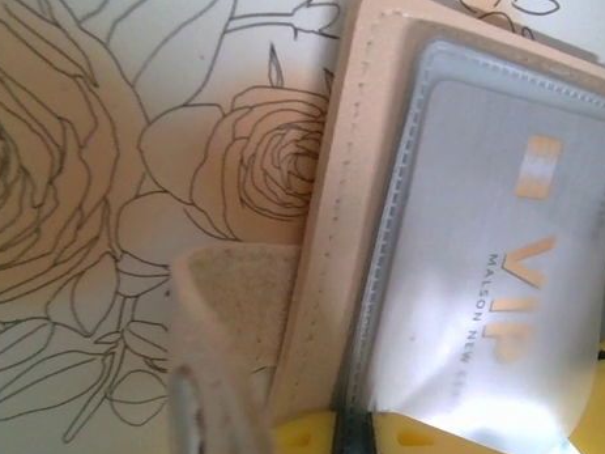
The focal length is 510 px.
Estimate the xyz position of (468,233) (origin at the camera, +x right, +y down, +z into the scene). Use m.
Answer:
(0.030, 0.001, 0.089)

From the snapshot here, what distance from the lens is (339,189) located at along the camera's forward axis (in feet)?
0.267

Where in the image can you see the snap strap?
(216, 380)

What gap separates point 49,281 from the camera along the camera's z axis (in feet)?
0.234

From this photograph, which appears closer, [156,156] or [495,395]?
[156,156]

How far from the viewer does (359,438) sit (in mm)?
92

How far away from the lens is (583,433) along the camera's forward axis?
10.4cm

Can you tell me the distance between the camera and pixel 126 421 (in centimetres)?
8.1

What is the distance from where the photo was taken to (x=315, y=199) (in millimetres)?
82

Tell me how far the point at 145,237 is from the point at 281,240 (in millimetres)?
21

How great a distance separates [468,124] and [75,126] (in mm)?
59

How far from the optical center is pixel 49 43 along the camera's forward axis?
0.211ft

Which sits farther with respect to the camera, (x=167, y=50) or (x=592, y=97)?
(x=592, y=97)

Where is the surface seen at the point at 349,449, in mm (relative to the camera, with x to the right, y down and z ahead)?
(9, 41, 92)

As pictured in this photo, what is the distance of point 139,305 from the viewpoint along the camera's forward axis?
0.077 meters

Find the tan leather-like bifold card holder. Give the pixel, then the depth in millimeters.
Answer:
[320,236], 82 millimeters

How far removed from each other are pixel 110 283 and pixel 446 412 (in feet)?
0.220

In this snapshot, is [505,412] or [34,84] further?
[505,412]

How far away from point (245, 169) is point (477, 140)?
4.0cm
